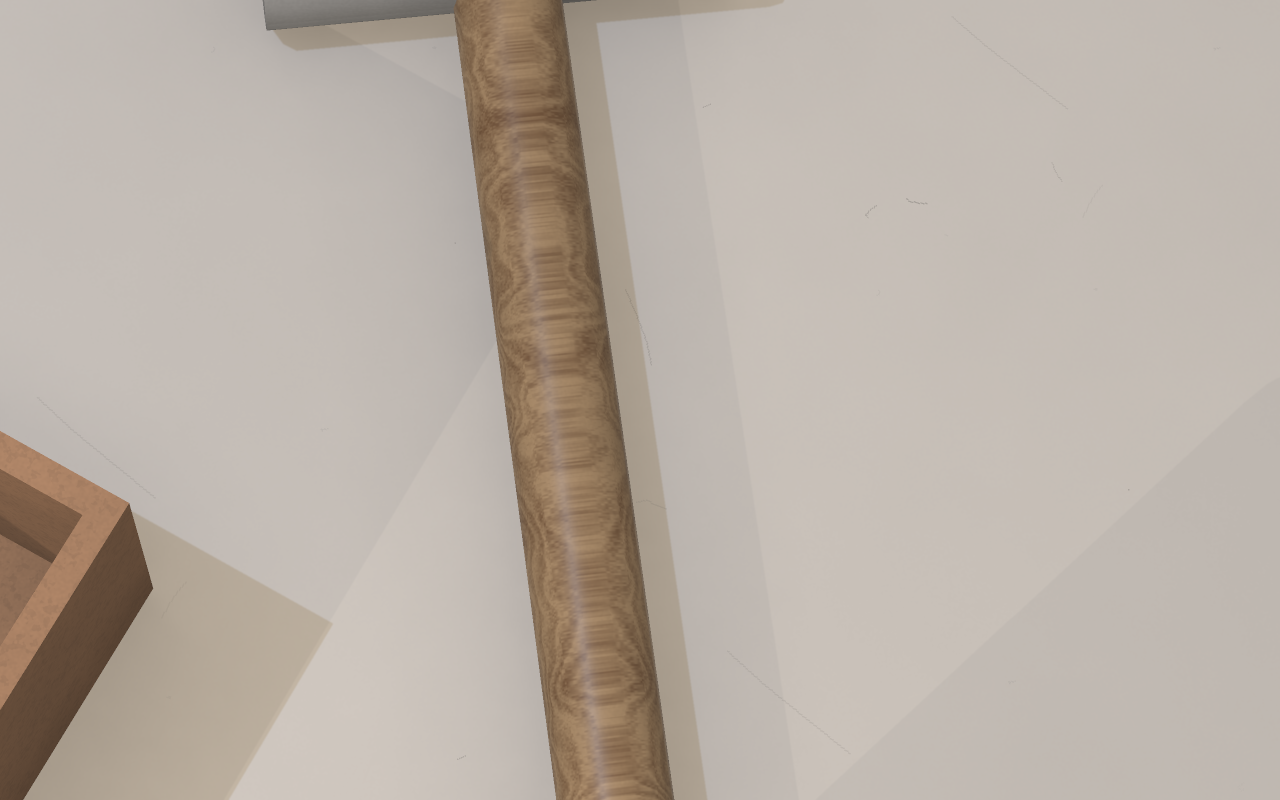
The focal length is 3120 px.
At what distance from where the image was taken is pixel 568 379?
675 mm

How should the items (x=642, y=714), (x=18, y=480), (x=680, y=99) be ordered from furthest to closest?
1. (x=680, y=99)
2. (x=642, y=714)
3. (x=18, y=480)

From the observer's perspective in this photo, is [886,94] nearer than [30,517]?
No

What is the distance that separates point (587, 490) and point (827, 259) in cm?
8.8

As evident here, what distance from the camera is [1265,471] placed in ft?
2.330

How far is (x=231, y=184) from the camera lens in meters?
0.708

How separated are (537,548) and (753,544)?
0.054m

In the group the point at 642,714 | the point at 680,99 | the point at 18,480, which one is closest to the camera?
the point at 18,480

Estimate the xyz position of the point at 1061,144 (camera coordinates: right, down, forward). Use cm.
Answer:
(9.8, -6.0, 72.8)

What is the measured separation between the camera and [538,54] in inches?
27.42

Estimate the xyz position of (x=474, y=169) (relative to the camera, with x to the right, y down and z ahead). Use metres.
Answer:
(-0.037, -0.052, 0.700)

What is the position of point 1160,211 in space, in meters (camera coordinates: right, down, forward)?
(0.121, -0.044, 0.726)

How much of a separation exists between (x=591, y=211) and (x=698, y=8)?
0.208 ft

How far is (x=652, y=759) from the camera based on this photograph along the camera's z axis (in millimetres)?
656

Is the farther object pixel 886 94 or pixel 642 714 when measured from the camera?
pixel 886 94

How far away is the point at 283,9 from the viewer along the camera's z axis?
2.298 feet

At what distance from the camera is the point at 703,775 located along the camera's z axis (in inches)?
26.75

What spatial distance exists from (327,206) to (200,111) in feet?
0.121

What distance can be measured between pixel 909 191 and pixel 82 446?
19.7cm

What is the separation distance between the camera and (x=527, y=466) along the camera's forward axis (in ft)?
2.212

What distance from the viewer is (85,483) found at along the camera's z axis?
0.608 meters

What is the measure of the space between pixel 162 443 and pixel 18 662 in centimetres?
10.2

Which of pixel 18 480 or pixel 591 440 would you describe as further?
pixel 591 440
